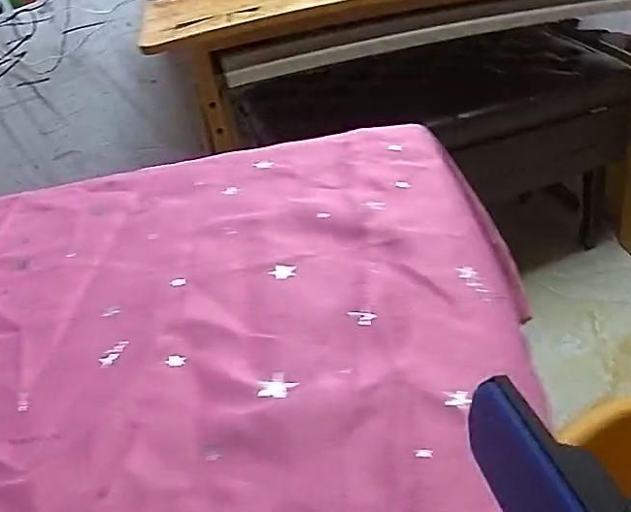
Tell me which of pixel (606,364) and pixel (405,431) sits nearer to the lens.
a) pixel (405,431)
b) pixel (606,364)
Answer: a) pixel (405,431)
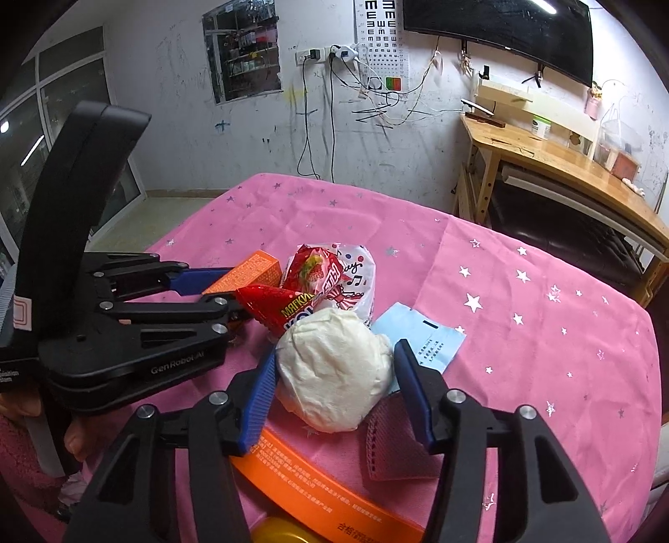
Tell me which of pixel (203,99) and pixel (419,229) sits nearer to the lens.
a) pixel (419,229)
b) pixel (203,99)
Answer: a) pixel (419,229)
